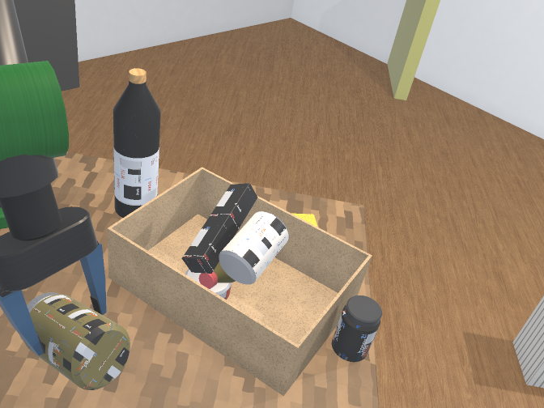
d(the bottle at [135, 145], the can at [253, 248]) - 318 millimeters.
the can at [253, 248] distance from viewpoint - 895 millimeters.
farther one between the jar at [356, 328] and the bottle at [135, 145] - The bottle.
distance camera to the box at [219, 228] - 935 millimeters.
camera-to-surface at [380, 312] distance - 902 millimeters.
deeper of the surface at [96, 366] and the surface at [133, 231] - The surface at [133, 231].
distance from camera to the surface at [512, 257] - 2737 millimeters.
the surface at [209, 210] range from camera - 1159 millimeters.
